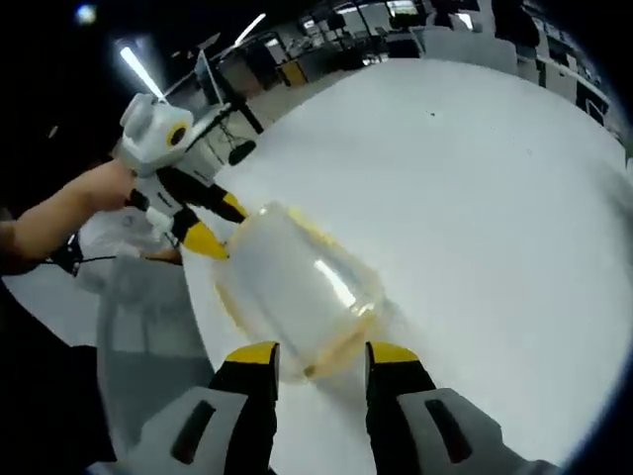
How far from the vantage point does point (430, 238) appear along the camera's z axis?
21.0 cm

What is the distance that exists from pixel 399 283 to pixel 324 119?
468 millimetres

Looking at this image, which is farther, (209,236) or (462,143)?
(462,143)

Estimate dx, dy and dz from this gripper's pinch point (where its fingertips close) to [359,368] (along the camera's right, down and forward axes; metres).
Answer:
(0.027, 0.064, 0.045)

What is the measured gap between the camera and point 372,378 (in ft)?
0.250

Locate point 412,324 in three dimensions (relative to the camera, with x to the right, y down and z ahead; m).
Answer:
(0.088, 0.076, 0.175)

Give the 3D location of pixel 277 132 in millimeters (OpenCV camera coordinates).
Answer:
(-129, -341, 565)

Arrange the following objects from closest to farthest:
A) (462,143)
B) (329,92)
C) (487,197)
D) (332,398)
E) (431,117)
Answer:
1. (332,398)
2. (487,197)
3. (462,143)
4. (431,117)
5. (329,92)

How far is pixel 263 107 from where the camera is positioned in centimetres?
365.3

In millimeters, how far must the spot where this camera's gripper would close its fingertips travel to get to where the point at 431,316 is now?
105

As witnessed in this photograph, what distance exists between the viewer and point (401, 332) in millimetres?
176

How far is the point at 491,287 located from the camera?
0.504 feet

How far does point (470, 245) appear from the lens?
0.185 m

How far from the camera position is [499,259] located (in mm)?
160

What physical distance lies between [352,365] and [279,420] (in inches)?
4.28

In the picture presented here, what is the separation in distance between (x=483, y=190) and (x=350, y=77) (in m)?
0.782

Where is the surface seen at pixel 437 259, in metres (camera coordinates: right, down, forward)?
(0.124, 0.016, 0.196)

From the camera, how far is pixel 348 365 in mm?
179

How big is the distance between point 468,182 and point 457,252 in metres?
0.111

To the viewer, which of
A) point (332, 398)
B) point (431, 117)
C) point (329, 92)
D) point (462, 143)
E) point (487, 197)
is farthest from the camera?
point (329, 92)

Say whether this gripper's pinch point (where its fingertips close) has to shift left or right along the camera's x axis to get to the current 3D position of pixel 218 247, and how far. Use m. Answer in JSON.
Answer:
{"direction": "left", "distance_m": 0.112}

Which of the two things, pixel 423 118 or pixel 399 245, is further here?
pixel 423 118

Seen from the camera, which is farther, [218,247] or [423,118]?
[423,118]

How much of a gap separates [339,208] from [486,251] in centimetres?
19.9

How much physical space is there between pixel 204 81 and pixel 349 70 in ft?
13.543

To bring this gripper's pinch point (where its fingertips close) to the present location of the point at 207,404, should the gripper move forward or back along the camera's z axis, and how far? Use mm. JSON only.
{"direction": "back", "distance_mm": 81}

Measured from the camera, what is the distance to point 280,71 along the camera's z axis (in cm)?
354.3
